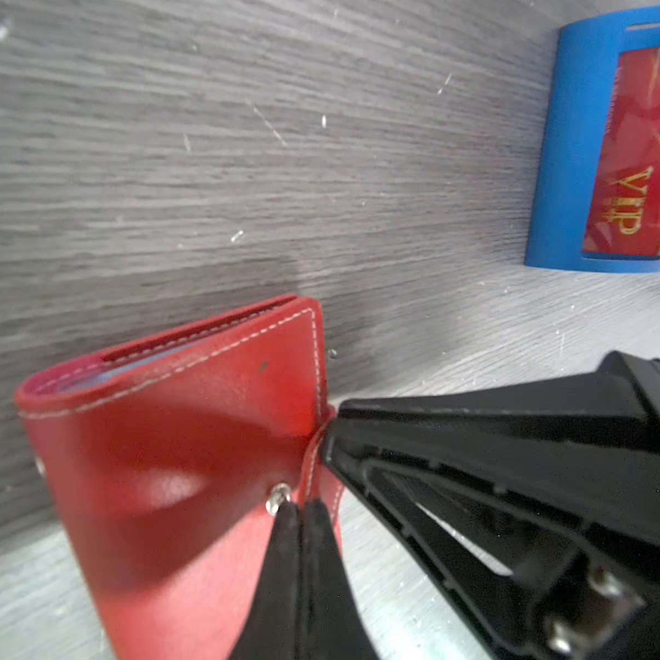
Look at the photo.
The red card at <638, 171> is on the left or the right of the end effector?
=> The red card at <638, 171>? right.
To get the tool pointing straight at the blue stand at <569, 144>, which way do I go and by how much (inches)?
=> 5.2 in to the right and 3.1 in up, then it's aligned.
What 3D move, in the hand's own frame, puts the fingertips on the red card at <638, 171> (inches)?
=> In the end effector's own frame, reaching the red card at <638, 171> takes a move of 6.3 in to the right, 2.7 in up and 4.6 in forward.
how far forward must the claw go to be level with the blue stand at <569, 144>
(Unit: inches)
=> Approx. 5.0 in.
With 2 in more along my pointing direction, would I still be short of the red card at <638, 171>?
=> yep
